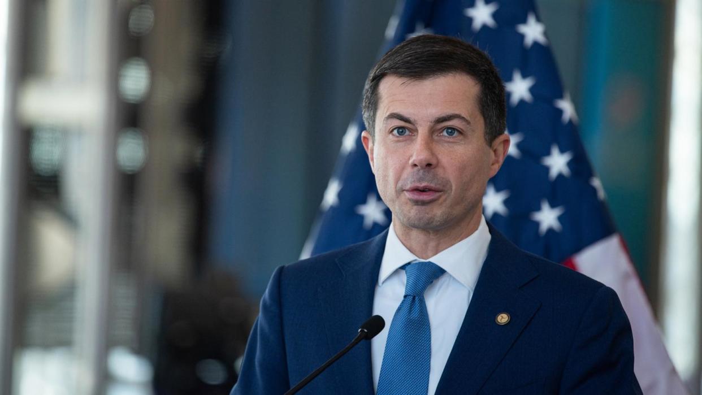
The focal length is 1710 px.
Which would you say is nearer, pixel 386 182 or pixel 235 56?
pixel 386 182

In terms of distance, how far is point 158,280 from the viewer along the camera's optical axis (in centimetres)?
946

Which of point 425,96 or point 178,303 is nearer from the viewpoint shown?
point 425,96

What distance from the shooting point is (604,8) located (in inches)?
373

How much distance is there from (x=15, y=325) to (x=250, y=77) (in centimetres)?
197

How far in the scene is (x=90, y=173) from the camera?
927 centimetres

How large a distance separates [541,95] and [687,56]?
4.79 metres

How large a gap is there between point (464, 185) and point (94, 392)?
6.24 metres

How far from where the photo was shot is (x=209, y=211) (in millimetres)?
9633

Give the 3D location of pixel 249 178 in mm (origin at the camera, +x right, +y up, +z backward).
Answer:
(-574, 109, -9656)

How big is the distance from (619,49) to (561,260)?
4518 mm

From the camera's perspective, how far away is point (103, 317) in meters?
9.29

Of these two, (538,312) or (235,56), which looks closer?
(538,312)

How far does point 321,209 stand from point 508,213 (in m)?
4.46

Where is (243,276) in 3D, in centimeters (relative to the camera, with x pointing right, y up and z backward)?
(-60, -44, -957)

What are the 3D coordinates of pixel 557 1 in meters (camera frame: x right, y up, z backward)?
(1.16, 1.10, -9.61)

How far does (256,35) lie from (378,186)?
628cm

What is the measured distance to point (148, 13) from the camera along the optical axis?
9.37 m

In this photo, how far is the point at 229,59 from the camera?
9.65m

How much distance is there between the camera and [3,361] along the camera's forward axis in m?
8.83

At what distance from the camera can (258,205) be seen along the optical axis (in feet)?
31.8
